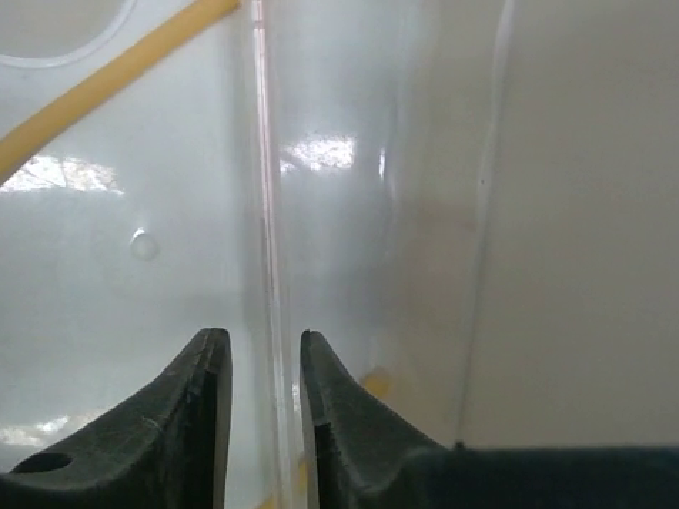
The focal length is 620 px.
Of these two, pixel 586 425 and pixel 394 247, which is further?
pixel 394 247

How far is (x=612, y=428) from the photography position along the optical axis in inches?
4.72

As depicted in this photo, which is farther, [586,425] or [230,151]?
[230,151]

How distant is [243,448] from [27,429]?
0.069m

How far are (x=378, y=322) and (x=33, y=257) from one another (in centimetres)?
11.1

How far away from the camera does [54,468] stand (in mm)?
67

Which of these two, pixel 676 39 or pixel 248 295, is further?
pixel 248 295

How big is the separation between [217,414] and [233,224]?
0.278 ft

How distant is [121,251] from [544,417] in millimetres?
127

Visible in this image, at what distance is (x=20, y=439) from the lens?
0.188 meters

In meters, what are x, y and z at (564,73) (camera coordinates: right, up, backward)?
(0.049, 0.039, -0.140)

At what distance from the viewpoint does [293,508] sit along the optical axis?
0.687ft

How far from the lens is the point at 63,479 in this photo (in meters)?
0.061

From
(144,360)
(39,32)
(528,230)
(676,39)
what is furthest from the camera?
(144,360)

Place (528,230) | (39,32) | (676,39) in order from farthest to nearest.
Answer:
1. (39,32)
2. (528,230)
3. (676,39)

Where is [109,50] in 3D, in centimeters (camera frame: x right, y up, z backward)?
(-6.8, 6.0, -17.7)

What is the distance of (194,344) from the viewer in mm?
130

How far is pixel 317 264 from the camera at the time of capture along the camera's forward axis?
0.654 feet

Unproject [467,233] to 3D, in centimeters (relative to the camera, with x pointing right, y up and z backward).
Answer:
(3.5, 0.6, -17.3)

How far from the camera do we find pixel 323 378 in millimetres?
107

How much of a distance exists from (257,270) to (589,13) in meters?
0.114

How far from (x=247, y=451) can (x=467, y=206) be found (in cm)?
10.7

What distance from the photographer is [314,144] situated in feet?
0.636
